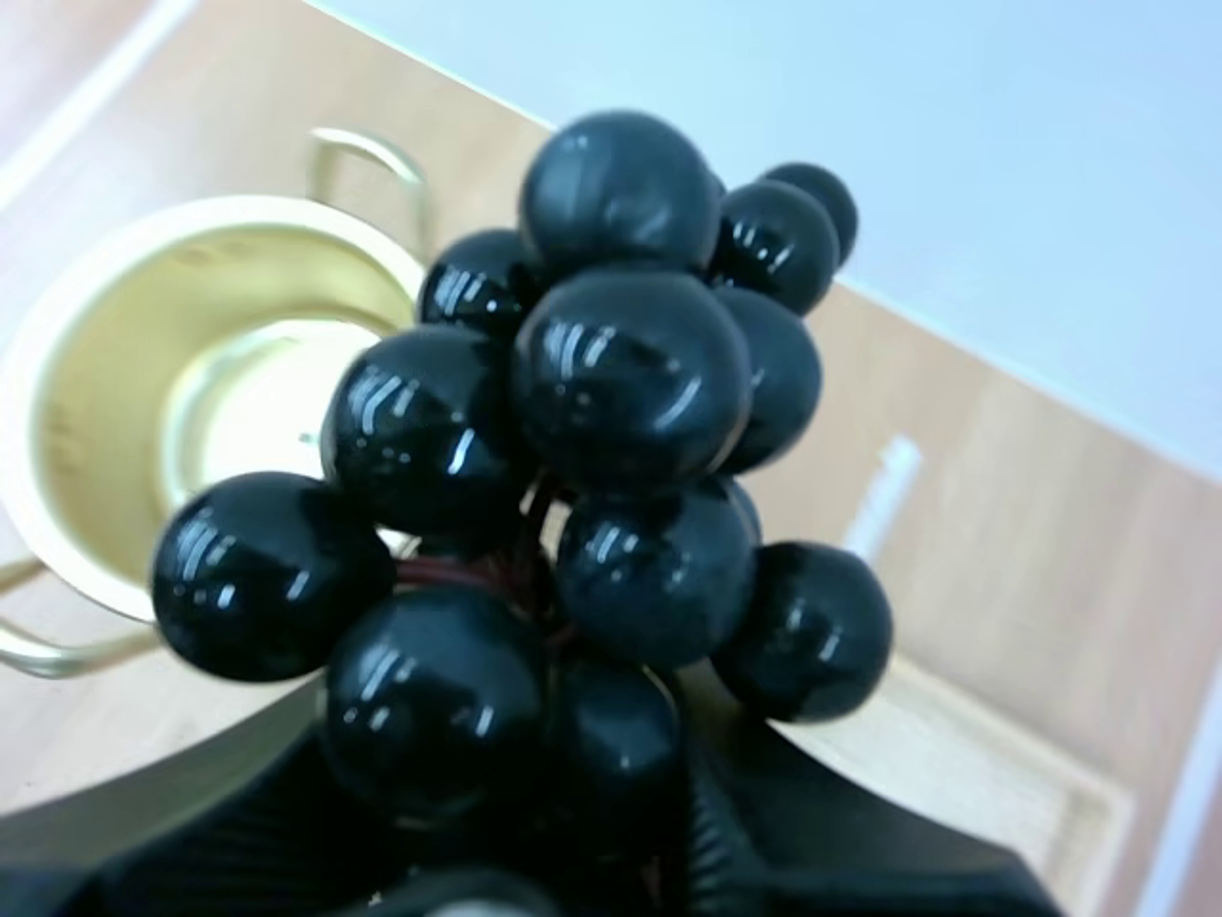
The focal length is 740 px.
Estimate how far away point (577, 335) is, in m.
0.073
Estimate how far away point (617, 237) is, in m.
0.082
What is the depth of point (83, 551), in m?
0.255
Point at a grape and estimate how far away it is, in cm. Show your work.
Position in the image: (594, 461)
Opposite edges: (512, 383), (751, 383)
Size in the image = 751 - 512 = 239 px
Real size: about 2.5 cm
Depth = focal length * real size / size in the image = 740 * 2.5 / 239 = 7.7 cm
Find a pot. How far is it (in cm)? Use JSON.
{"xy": [134, 402], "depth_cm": 29.2}
